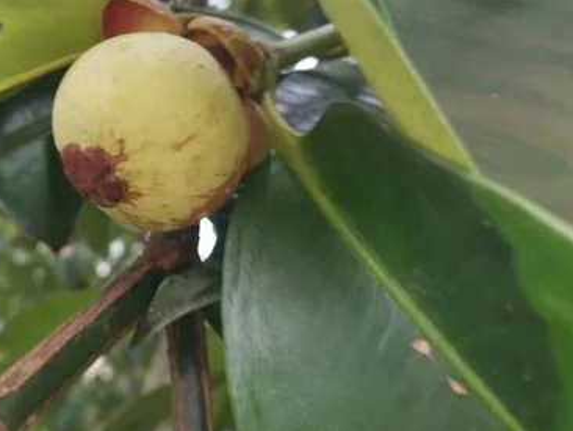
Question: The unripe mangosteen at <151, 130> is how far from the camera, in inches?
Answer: 12.2 inches

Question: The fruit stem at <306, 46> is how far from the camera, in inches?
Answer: 13.8 inches

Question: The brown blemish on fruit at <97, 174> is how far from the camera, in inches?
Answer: 12.3 inches

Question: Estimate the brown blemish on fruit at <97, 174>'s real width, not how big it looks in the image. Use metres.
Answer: 0.016 metres

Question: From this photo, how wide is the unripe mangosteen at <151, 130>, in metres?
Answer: 0.046 metres

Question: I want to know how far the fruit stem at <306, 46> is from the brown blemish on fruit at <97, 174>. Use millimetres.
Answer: 72 millimetres

